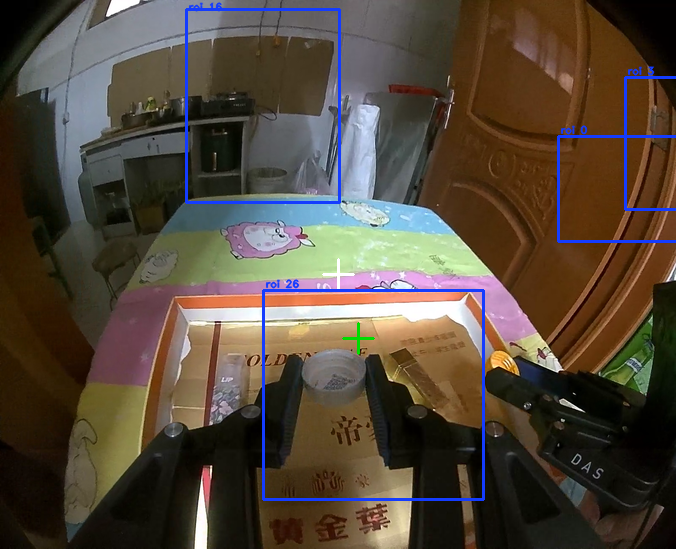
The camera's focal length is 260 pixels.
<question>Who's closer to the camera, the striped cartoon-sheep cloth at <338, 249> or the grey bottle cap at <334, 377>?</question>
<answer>grey bottle cap</answer>
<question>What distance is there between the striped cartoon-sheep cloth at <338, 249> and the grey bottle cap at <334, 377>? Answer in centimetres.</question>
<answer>24.9</answer>
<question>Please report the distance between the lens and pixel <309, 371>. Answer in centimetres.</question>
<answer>11.8</answer>
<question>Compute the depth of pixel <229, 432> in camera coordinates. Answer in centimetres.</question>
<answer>6.8</answer>
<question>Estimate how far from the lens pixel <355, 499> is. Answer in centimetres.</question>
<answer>12.8</answer>
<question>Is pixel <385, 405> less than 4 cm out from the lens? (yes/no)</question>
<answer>No.</answer>
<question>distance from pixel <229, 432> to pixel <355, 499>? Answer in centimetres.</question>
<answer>11.6</answer>
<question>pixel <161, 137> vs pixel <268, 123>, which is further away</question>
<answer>pixel <268, 123></answer>
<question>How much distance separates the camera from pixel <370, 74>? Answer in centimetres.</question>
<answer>144.9</answer>
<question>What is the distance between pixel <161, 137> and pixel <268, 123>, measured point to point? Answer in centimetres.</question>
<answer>80.3</answer>
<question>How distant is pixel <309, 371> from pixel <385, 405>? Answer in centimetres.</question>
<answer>4.5</answer>
